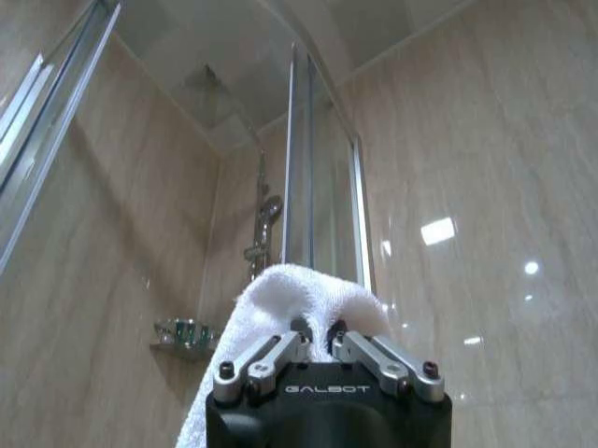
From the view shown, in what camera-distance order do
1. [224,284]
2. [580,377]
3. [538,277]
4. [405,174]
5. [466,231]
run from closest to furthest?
[580,377] < [538,277] < [466,231] < [405,174] < [224,284]

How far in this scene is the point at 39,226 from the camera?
3.209 ft

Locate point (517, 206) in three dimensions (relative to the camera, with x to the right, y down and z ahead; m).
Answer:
(0.637, -0.049, 0.903)

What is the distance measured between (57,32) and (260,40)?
2.635ft

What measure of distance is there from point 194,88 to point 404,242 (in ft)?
3.153

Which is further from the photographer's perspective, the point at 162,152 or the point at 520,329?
the point at 162,152

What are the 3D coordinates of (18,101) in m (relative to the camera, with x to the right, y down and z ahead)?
(-0.967, -0.323, 1.020)

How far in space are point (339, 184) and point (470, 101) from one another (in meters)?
0.531

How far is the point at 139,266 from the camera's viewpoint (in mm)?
1242

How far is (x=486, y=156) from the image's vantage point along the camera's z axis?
3.307 feet

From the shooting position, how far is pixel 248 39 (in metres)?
1.353

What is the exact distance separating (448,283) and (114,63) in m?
1.522

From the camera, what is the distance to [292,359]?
0.159 m

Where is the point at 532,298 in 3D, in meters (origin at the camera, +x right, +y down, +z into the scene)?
(0.607, 0.139, 0.803)

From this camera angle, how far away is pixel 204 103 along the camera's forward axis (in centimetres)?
130.4

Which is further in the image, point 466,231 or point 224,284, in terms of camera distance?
point 224,284

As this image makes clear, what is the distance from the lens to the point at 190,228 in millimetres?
1512

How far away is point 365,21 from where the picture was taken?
1329 mm

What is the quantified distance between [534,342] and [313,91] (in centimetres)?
83.3

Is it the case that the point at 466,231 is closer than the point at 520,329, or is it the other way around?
the point at 520,329

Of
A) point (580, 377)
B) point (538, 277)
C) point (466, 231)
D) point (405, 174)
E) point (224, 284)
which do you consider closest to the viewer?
point (580, 377)

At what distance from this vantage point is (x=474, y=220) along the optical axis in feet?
3.124

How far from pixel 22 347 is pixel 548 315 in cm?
145.3
